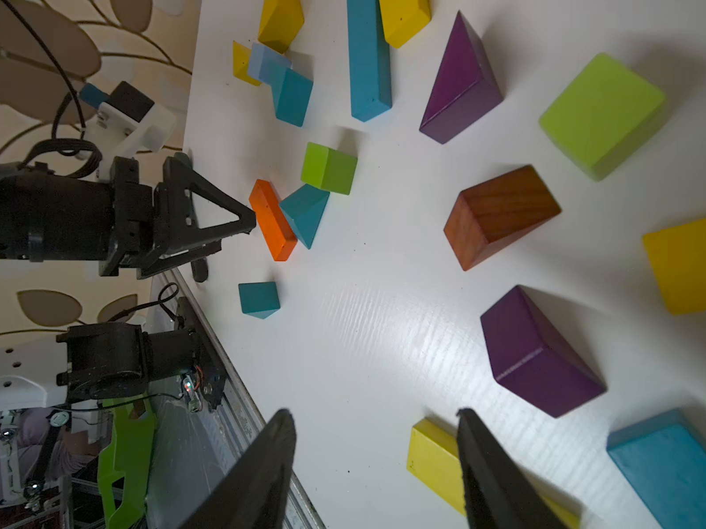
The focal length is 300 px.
<question>Can you measure point (496, 33) to point (384, 370) (millimeters)?</question>
<answer>210 mm.</answer>
<question>Find the depth of point (385, 263). Measure in millimeters.</question>
<answer>216 mm.</answer>
<question>Is point (384, 370) nearer to the point the photo was taken from than point (483, 250)?</question>
<answer>No.</answer>
<question>What is the direct line distance between point (62, 341) and point (458, 224) (millimeters)?</question>
<answer>479 mm.</answer>
<question>What is the distance between the camera and point (496, 33) (millimeters)?</question>
<answer>158 mm.</answer>
<question>Looking at this photo, is point (62, 341) or point (680, 60) farther from where the picture was taken?</question>
<answer>Point (62, 341).</answer>
